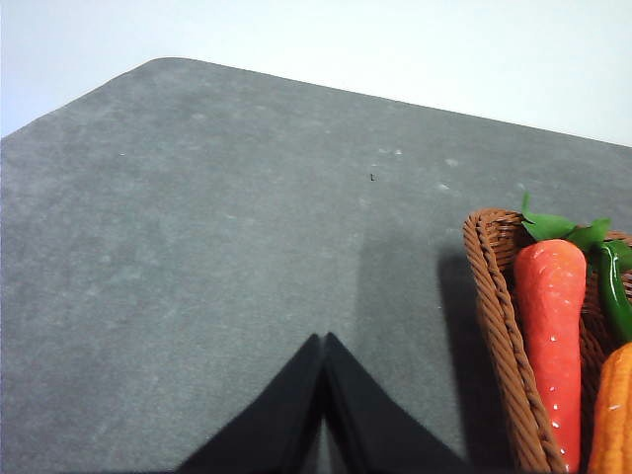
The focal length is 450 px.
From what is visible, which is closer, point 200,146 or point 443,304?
point 443,304

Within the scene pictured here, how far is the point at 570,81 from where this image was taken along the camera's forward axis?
26.58 inches

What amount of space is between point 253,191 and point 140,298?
6.42 inches

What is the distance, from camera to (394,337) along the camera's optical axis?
29.7 centimetres

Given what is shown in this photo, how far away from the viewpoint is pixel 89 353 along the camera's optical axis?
0.248 meters

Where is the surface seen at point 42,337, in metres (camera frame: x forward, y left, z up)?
(0.252, 0.160, -0.056)

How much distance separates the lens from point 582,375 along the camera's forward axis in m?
0.271

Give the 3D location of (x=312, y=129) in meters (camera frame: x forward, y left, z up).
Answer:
(0.567, 0.020, 0.135)

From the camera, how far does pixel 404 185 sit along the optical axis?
1.578ft

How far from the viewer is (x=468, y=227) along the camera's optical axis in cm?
30.4

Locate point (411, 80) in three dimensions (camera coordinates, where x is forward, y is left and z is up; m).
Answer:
(0.702, -0.129, 0.243)

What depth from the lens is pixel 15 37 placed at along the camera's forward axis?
0.740 metres

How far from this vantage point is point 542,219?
316mm

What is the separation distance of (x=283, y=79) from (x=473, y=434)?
614 millimetres

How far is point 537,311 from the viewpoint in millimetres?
262

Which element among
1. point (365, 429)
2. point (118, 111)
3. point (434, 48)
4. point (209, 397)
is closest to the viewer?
point (365, 429)

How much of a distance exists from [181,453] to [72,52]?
29.74 inches

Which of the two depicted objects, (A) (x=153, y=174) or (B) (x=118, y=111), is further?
(B) (x=118, y=111)

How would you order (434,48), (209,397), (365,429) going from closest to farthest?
(365,429) < (209,397) < (434,48)

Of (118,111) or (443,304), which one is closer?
(443,304)

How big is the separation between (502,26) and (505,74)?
69 mm

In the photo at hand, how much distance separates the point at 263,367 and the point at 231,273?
86 millimetres

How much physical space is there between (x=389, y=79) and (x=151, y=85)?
35.1cm
